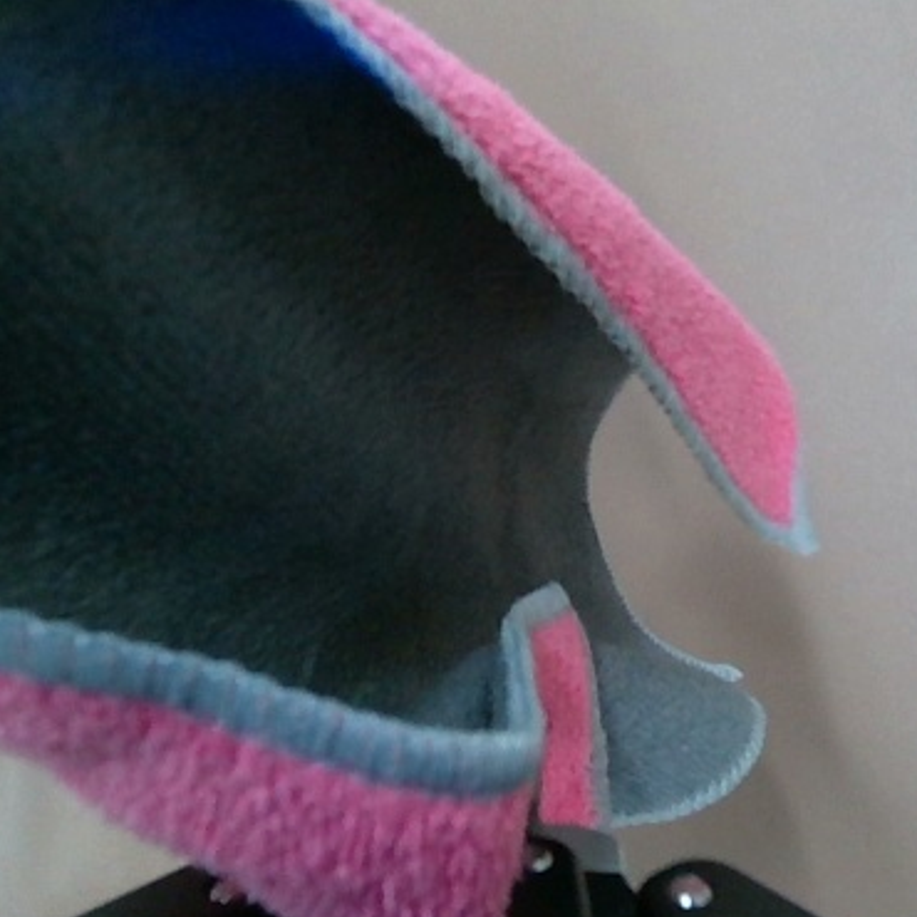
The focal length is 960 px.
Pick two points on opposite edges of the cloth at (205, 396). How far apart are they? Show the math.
Actual size ≈ 9.2 cm
Edge pixels: (11, 750), (408, 26)
Size in pixels = sqrt((408 - 11)^2 + (750 - 26)^2) = 826 px
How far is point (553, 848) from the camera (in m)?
0.120
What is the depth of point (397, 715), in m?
0.179
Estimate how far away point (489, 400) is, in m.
0.205
